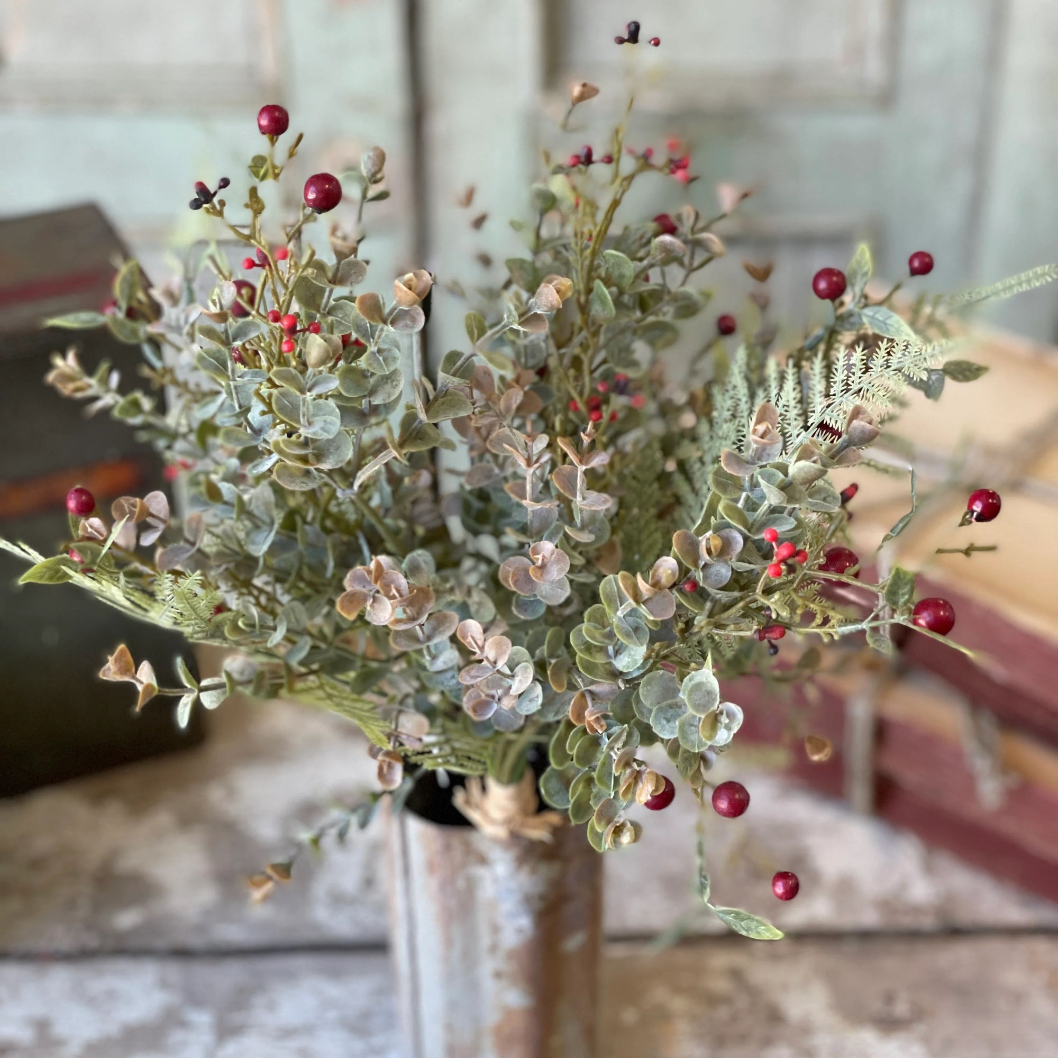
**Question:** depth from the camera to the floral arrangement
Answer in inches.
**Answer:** Depth: 23.4 inches.

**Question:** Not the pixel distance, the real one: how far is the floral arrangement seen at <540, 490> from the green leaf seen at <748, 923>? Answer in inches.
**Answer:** I'd say 5.9 inches.

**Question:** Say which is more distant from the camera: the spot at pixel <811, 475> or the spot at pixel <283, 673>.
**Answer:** The spot at pixel <283, 673>, I'd say.

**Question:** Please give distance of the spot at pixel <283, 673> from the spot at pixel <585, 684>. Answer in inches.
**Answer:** 4.2 inches

